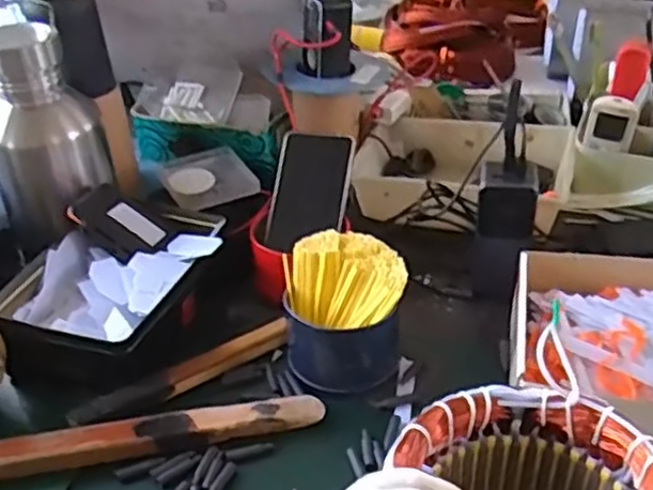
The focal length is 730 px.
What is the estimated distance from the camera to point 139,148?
3.311 ft

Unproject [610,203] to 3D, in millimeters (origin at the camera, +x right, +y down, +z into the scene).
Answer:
(334, -46, 857)

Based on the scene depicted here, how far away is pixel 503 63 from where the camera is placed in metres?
1.22

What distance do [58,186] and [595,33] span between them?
25.33 inches

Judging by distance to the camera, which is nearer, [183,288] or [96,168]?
[183,288]

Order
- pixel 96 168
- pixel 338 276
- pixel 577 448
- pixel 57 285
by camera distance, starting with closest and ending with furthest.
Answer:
1. pixel 577 448
2. pixel 338 276
3. pixel 57 285
4. pixel 96 168

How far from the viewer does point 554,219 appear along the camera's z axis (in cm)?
80.4

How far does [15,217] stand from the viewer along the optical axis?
81.8cm

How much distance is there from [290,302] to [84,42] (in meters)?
0.40

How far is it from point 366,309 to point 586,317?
0.610 feet

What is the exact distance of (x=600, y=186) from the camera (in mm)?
869

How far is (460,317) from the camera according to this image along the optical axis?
0.74 meters

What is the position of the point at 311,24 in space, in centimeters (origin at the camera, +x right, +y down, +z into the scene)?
(-1.6, -25.6, 88.4)

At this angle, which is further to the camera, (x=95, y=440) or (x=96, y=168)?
(x=96, y=168)

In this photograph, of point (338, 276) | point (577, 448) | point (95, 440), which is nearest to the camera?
point (577, 448)

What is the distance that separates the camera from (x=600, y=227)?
792 mm

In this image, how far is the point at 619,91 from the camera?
0.82m

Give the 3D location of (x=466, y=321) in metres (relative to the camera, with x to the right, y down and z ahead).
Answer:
(0.144, 0.080, 0.743)

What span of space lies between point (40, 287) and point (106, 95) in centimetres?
26.7

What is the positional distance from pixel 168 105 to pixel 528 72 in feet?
2.15

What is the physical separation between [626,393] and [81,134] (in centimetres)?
58.7

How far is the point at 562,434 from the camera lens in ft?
1.24

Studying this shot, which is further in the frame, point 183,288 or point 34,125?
point 34,125
